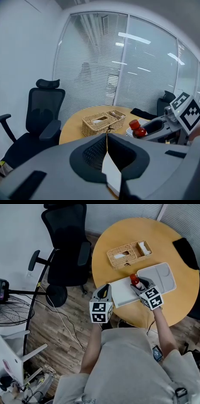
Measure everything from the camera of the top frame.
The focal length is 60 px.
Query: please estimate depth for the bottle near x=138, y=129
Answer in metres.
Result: 0.160
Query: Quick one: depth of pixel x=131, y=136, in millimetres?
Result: 253
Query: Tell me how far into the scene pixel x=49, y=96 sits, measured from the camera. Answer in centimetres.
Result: 70.4
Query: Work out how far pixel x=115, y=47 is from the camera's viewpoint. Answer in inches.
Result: 30.0
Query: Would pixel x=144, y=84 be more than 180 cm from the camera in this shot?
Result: No
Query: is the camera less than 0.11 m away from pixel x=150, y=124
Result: No
